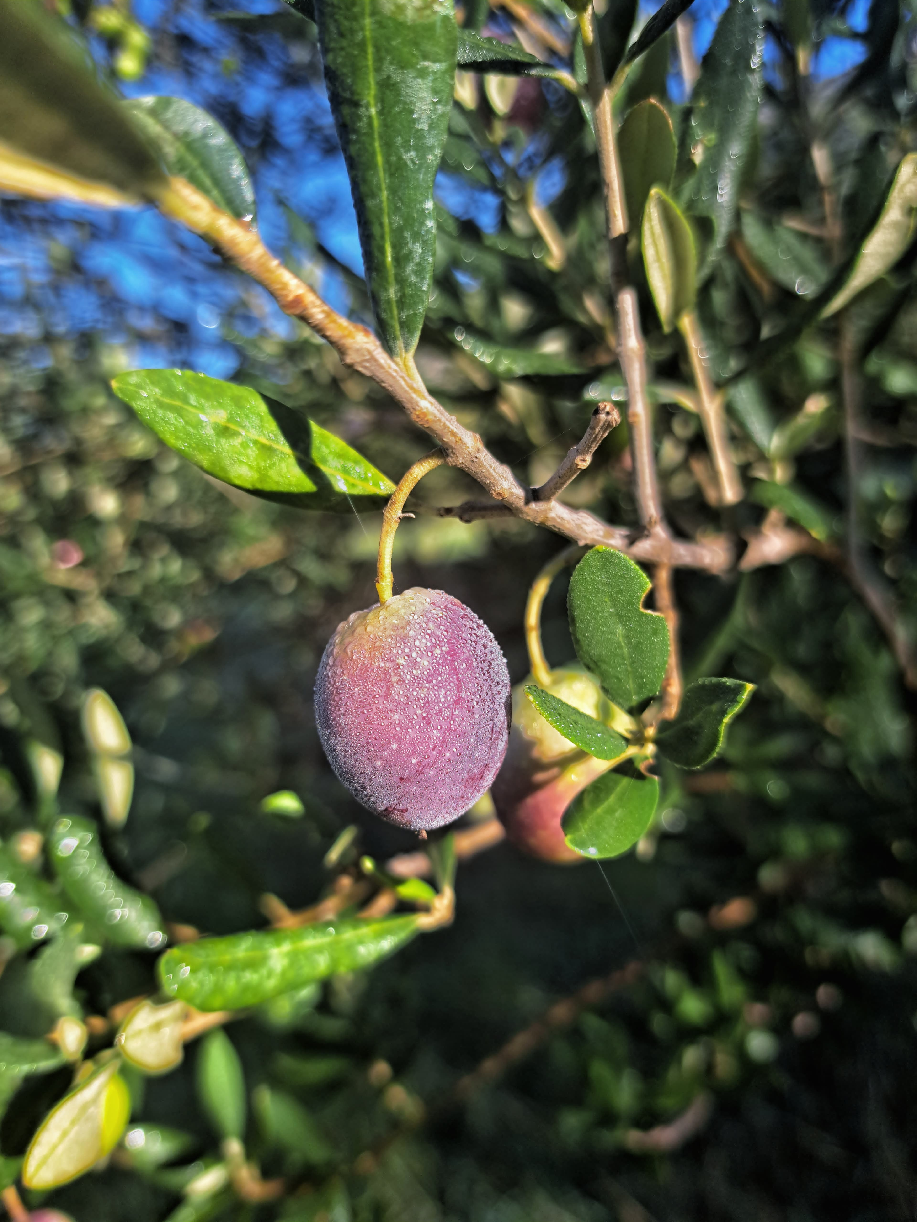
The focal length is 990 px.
* **camera-to-spot at pixel (x=541, y=835) distance (cm):** 13.0
* **camera range to the purple olive fruit at pixel (x=413, y=708) (cm):** 10.0
* **viewer distance to the olive stem at pixel (x=396, y=517) (cm):** 9.1
* **the purple olive fruit at pixel (x=413, y=708) / the olive stem at pixel (x=396, y=517) distance (cm):** 2.1
* **proximity winner the spot at pixel (x=408, y=26) vs the spot at pixel (x=442, y=741):** spot at pixel (x=408, y=26)
* **the green leaf at pixel (x=248, y=438) camera distance (cm):** 9.5
* **the spot at pixel (x=404, y=316) depth (cm):** 8.4
